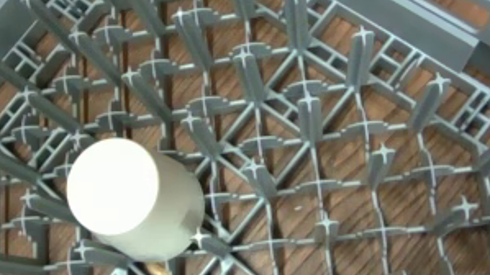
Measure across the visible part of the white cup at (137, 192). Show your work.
Physical span ~ 6.1 cm
Edge pixels: (108, 245), (159, 154)
Span in the image = sqrt((159 - 108)**2 + (245 - 154)**2) = 104 px
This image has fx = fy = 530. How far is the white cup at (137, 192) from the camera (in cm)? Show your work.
Depth = focal length * physical span / span in the image = 530 * 6.1 / 104 = 31.1 cm
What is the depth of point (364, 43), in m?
0.335
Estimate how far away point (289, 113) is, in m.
0.397
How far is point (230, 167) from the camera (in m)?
0.398
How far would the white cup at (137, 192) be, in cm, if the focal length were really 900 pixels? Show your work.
Depth = focal length * physical span / span in the image = 900 * 6.1 / 104 = 52.8 cm
